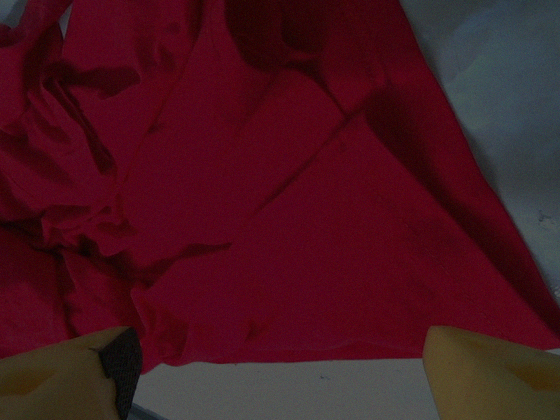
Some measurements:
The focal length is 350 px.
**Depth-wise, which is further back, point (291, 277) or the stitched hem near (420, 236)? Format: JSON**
{"result": "point (291, 277)"}

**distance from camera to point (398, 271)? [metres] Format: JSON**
{"result_m": 0.133}

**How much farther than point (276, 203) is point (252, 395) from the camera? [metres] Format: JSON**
{"result_m": 0.088}

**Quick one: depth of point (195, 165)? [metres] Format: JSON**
{"result_m": 0.184}

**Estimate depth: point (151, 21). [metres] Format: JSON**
{"result_m": 0.166}

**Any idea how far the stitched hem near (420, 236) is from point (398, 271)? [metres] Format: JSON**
{"result_m": 0.016}

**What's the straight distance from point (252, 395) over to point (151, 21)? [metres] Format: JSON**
{"result_m": 0.244}

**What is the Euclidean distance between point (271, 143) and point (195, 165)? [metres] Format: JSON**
{"result_m": 0.049}

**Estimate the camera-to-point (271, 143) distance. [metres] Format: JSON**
{"result_m": 0.159}

